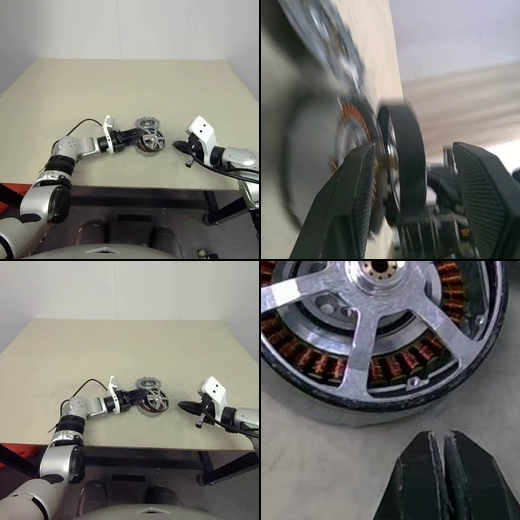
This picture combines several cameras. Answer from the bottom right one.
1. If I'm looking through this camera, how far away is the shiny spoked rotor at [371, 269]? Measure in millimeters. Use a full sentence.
The camera is separated from the shiny spoked rotor at [371, 269] by 170 millimeters.
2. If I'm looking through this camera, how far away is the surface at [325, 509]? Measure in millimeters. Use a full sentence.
The camera is separated from the surface at [325, 509] by 161 millimeters.
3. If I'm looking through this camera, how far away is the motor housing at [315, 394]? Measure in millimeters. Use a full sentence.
The camera is separated from the motor housing at [315, 394] by 154 millimeters.
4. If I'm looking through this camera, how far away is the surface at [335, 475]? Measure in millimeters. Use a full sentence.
The camera is separated from the surface at [335, 475] by 166 millimeters.
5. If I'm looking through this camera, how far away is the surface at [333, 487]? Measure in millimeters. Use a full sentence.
The camera is separated from the surface at [333, 487] by 164 millimeters.
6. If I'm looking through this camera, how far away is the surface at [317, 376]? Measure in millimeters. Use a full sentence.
The camera is separated from the surface at [317, 376] by 158 millimeters.
